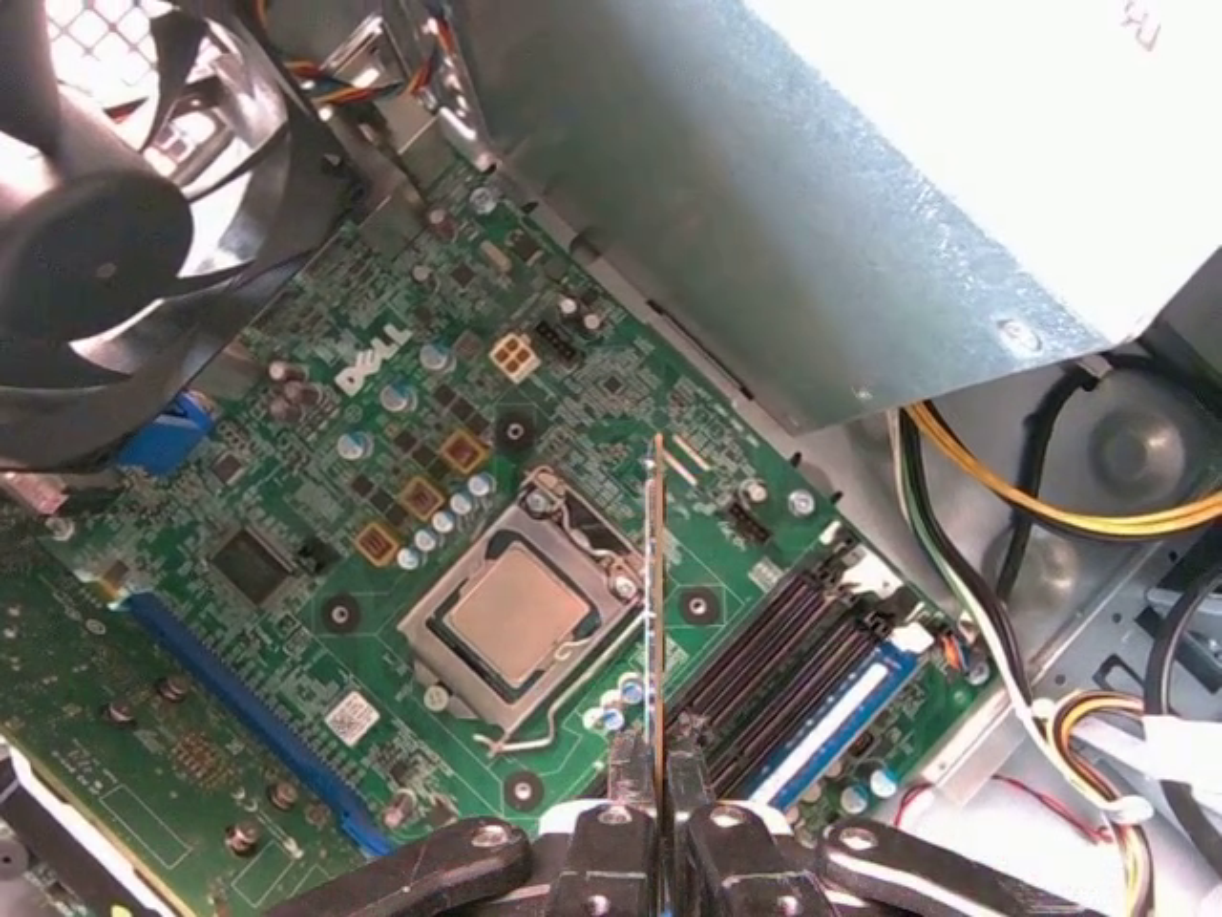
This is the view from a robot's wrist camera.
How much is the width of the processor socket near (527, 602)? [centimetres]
4.6cm

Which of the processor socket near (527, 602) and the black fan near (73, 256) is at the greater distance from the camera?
The processor socket

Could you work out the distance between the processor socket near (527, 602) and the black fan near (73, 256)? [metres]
0.137m

